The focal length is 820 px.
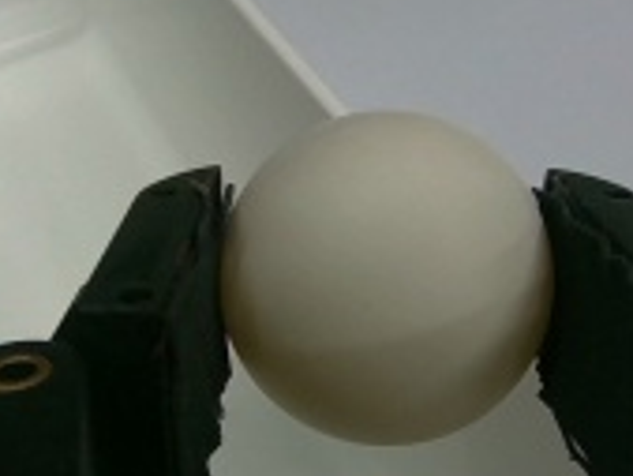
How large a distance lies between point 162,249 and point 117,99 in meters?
0.206

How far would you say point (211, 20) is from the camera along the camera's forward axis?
0.181 meters

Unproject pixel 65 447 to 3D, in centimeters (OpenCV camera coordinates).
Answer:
(-1.9, 1.6, 6.2)

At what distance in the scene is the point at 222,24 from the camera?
0.575 ft

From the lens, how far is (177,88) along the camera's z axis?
230mm

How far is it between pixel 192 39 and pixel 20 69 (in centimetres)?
11.3

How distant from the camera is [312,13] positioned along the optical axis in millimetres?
306

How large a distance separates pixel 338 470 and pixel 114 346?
5.59 inches

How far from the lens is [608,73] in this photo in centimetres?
29.0

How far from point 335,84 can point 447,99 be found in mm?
39

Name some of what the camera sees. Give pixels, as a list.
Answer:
- cream ball [383, 275]

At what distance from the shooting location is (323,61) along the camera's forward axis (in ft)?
0.955

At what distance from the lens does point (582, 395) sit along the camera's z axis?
8.5 cm

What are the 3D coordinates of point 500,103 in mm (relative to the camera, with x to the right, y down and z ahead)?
(63, -47, 280)

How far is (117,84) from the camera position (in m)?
0.278

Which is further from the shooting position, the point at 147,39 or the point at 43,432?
the point at 147,39
